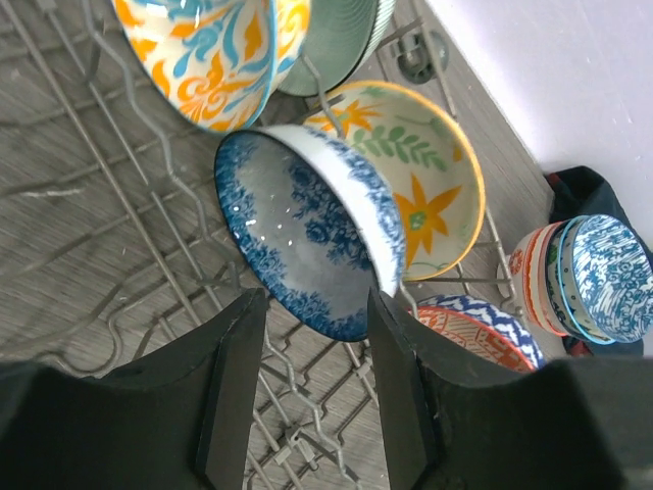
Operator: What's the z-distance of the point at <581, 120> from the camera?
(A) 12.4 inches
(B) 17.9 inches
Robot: (B)
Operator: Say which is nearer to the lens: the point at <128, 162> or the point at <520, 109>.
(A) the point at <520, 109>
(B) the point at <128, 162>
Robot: (B)
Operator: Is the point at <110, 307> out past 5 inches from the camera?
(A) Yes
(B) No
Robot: (A)
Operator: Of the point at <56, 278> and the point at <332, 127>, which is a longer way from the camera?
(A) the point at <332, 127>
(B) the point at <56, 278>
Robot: (A)
